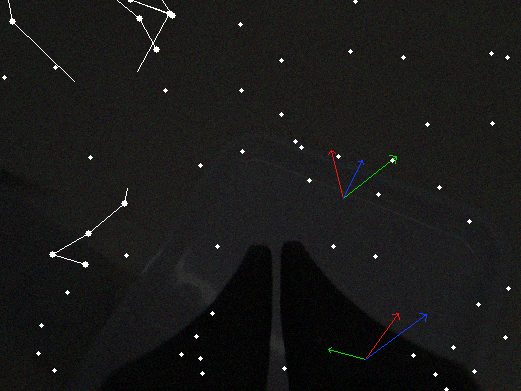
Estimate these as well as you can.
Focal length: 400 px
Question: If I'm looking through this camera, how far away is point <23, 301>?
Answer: 18.9 cm or so.

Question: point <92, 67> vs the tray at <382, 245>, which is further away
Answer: Point <92, 67> sits farther back.

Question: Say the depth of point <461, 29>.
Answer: Estimated at 34.0 cm.

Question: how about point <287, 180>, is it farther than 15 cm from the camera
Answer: yes

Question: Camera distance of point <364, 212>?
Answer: Somewhere near 27.1 cm.

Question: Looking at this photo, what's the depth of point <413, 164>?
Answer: 28.3 cm, roughly.

